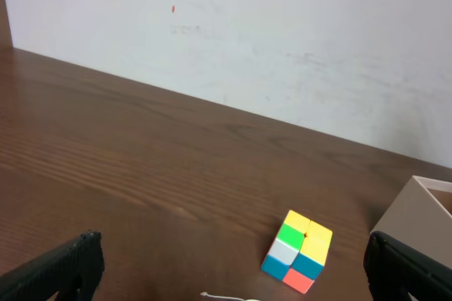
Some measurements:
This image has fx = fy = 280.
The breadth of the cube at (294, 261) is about 0.049 m.
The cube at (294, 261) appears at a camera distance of 0.260 m.
